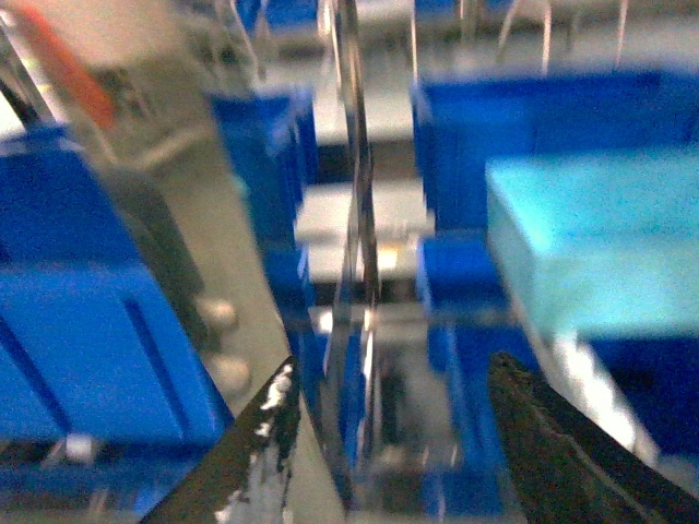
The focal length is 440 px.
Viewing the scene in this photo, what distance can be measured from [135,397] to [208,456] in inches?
11.62

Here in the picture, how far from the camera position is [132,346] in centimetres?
29.6

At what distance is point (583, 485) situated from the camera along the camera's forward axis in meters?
0.069

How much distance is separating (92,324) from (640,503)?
0.311 meters

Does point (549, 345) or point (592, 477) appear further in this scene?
point (549, 345)

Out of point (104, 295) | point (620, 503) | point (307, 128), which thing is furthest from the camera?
point (307, 128)

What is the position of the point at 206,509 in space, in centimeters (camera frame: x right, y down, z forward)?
(-2.1, 3.3, 6.1)

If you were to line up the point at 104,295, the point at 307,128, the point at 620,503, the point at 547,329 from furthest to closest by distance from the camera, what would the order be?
the point at 307,128 > the point at 547,329 > the point at 104,295 > the point at 620,503

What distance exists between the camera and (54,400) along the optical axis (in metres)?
0.328

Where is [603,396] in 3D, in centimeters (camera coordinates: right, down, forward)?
(19.1, 9.7, 34.2)

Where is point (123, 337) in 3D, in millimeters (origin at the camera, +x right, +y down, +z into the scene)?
(-155, 43, 293)

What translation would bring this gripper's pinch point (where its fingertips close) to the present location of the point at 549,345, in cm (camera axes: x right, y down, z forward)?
(16.1, 4.2, 29.0)

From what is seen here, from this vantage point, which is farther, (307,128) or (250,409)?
(307,128)

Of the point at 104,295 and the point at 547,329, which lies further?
the point at 547,329

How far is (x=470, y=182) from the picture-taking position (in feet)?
2.025

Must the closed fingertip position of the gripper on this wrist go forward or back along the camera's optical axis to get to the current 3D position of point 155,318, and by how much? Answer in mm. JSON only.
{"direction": "forward", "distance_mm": 188}

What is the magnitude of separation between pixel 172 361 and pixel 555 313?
1.023ft

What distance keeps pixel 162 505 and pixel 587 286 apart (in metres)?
0.388

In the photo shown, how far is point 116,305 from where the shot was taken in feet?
0.925

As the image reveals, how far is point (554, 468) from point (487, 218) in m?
0.527

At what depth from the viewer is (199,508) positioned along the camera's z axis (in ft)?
0.200

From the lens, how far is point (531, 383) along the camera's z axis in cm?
8.4

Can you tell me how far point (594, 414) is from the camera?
332 millimetres

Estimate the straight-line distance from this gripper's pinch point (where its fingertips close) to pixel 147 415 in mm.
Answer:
301

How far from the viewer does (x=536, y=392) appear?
0.268ft

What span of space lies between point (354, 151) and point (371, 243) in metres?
0.177

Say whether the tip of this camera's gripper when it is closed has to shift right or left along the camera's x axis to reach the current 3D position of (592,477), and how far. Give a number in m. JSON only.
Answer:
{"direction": "right", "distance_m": 0.027}
